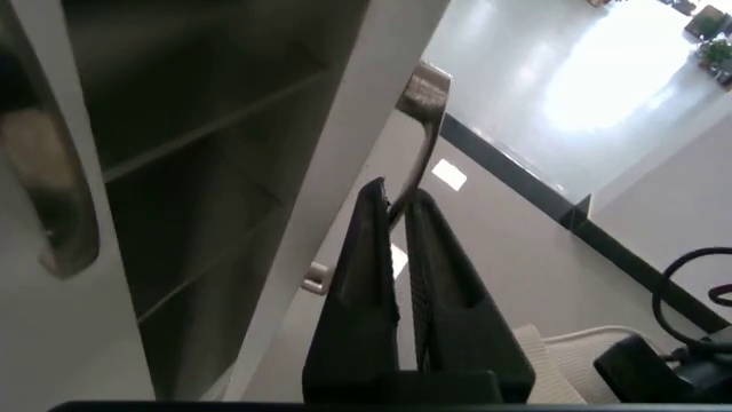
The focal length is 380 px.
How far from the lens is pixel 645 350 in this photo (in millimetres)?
224

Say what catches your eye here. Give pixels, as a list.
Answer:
- handle (424, 103)

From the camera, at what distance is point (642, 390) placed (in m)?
0.217

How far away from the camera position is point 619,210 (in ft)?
3.807

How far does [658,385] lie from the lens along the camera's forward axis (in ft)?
0.703
